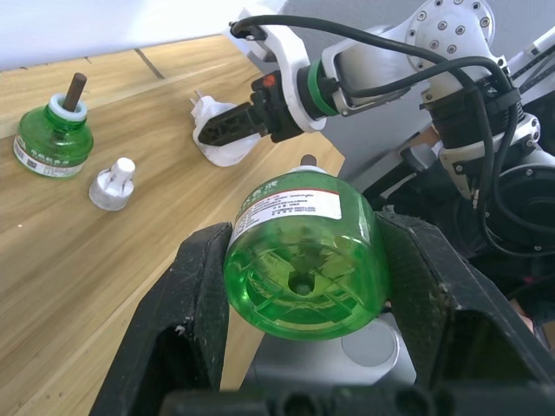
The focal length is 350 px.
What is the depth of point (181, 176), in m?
0.32
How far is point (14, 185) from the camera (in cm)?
23.0
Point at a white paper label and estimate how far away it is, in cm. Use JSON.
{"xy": [290, 204], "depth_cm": 8.7}
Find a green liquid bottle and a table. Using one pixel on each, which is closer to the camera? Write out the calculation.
Green liquid bottle: at (303, 260), depth ≈ 8.2 cm
Table: at (103, 251), depth ≈ 24.2 cm
Comparison: 8.2 < 24.2
Answer: green liquid bottle
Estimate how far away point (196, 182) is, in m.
0.33
